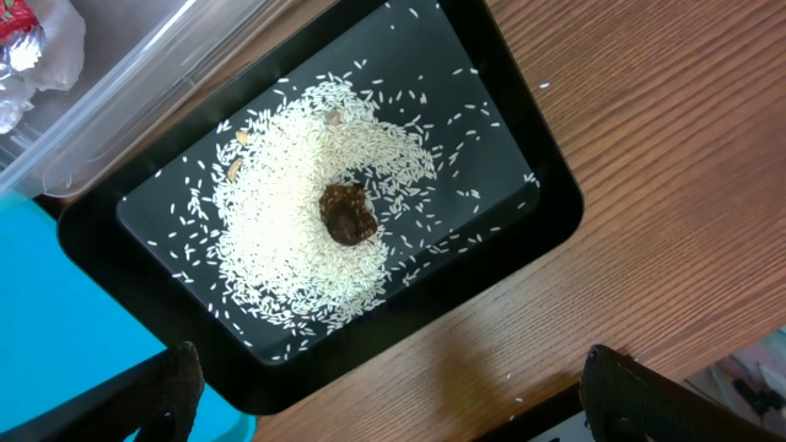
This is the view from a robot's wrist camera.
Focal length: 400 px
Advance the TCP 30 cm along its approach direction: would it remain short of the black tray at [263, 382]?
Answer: No
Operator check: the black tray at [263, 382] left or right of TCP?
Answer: Left
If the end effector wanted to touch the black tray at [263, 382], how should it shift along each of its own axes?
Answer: 9.8 cm to the left / 16.8 cm down / 15.2 cm forward
